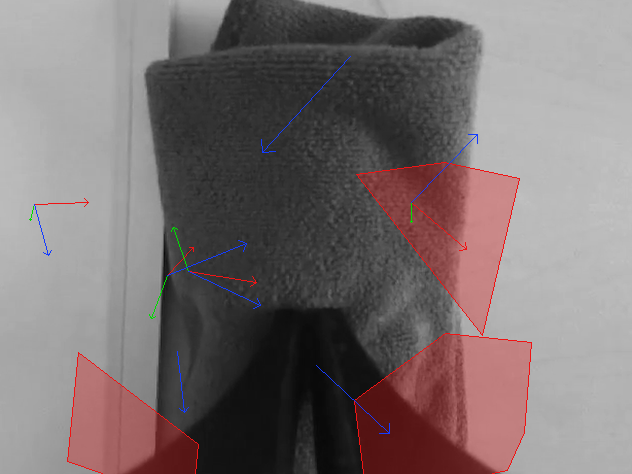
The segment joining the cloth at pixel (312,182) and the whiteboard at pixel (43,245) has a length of 82 mm.
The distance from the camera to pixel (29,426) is 144 mm.
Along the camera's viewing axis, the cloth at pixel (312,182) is 108 mm out.
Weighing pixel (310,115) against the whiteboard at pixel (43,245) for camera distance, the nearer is pixel (310,115).
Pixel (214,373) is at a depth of 120 mm.
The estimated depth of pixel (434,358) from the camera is 133 mm.
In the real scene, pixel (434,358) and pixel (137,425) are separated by 85 mm, point to point.
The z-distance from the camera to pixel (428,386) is 135 mm.
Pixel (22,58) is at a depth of 134 mm.
